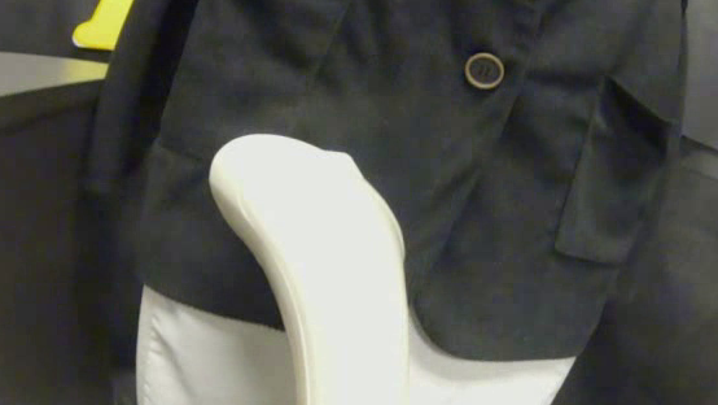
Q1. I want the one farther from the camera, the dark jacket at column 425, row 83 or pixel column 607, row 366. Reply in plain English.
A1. Pixel column 607, row 366, it's more distant.

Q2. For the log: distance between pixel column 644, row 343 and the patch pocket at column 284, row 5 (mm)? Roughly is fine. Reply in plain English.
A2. Around 636 mm, point to point.

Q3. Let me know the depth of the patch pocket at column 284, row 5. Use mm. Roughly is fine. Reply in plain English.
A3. Its depth is about 185 mm.

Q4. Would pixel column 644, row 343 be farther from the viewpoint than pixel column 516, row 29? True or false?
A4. true

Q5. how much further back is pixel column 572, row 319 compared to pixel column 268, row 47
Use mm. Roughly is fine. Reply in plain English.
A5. 73 mm more distance.

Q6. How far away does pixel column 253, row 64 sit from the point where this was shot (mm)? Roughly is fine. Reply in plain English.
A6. It's about 190 mm away.

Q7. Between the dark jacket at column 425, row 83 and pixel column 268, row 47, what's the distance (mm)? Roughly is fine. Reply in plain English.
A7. About 81 mm apart.

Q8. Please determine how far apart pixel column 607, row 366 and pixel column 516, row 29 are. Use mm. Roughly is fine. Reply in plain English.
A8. They're about 584 mm apart.

